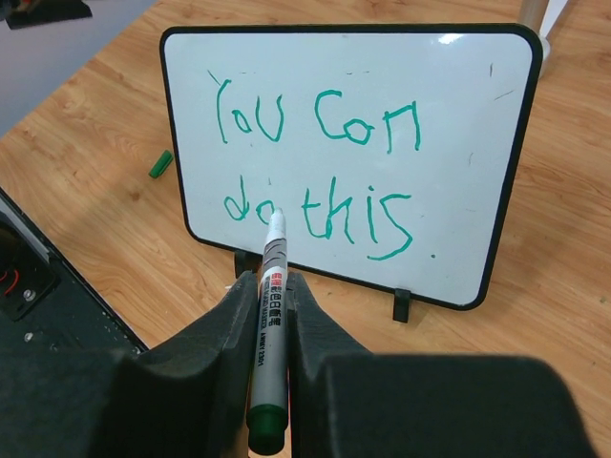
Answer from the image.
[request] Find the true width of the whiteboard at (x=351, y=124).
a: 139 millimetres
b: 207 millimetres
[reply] b
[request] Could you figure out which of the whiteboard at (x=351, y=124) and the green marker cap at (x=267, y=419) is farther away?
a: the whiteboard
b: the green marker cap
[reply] a
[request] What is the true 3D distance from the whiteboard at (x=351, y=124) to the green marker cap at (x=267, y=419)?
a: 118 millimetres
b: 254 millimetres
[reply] b
